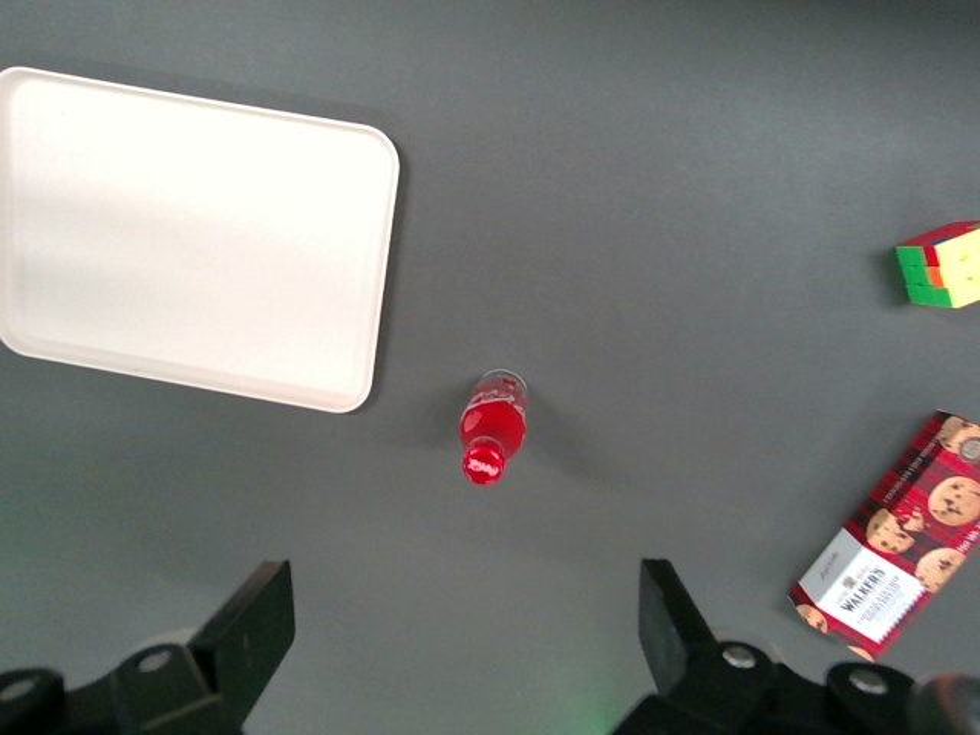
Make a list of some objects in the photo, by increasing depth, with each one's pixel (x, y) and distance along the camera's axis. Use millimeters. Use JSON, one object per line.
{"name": "red soda bottle", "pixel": [493, 423], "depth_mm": 443}
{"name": "rubik's cube", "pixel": [940, 267], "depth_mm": 480}
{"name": "red cookie box", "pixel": [917, 525], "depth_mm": 542}
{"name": "white tray", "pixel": [242, 250], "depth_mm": 556}

